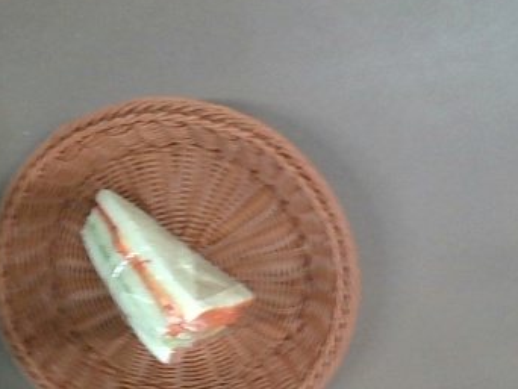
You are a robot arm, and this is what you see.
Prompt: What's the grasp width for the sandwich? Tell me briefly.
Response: The sandwich measures 7.1 cm across.

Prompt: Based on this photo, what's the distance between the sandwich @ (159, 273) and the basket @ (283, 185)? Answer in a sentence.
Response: The segment joining the sandwich and the basket has a length of 12.6 cm.

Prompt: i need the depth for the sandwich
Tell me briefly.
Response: The depth at the sandwich is 41.2 cm.

